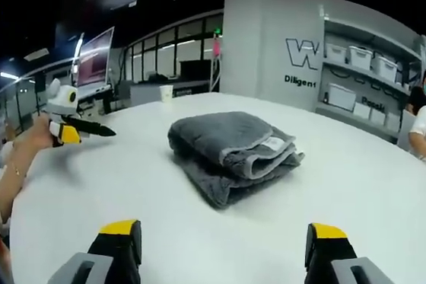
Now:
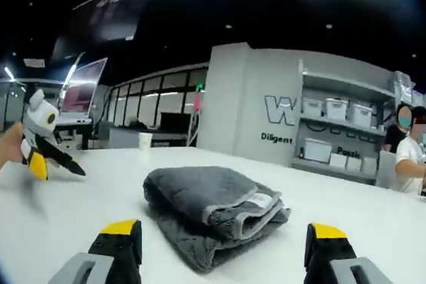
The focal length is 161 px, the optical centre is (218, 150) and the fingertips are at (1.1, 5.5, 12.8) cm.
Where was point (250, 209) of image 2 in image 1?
[263, 152]
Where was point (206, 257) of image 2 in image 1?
[222, 195]
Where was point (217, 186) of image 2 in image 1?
[235, 130]
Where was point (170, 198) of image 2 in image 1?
[192, 143]
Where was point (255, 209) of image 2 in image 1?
[267, 152]
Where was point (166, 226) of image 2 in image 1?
[189, 169]
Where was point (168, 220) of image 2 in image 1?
[190, 164]
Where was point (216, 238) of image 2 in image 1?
[230, 177]
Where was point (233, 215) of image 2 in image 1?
[245, 157]
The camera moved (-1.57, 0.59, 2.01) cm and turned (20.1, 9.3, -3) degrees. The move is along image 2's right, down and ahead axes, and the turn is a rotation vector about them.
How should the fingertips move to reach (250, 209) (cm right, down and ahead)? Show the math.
In image 1: (263, 152)
Lens distortion: too large to triangulate
Depth by eye ≈ 19.0 cm
Right of the camera ≈ 4.0 cm
Down from the camera ≈ 7.4 cm
Offset = (right, down, depth) − fingertips = (4.0, 7.4, 19.0) − (1.1, 5.5, 12.8) = (2.9, 1.9, 6.2) cm
Is that point where the fingertips would close? no
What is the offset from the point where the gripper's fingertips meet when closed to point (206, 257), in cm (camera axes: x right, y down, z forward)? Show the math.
In image 1: (222, 195)
Lens distortion: too large to triangulate
Depth by eye ≈ 13.5 cm
Right of the camera ≈ -1.2 cm
Down from the camera ≈ 10.7 cm
Offset = (right, down, depth) − fingertips = (-1.2, 10.7, 13.5) − (1.1, 5.5, 12.8) = (-2.3, 5.2, 0.7) cm
Is that point where the fingertips would close? no
